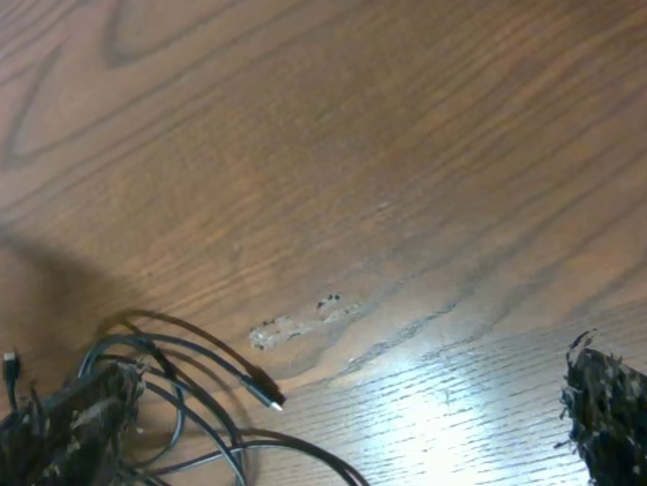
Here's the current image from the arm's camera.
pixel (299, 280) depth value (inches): 10.7
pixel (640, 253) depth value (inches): 7.9
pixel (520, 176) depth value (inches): 8.5
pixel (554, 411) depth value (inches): 9.0
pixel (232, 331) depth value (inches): 11.7
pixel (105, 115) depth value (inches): 12.0
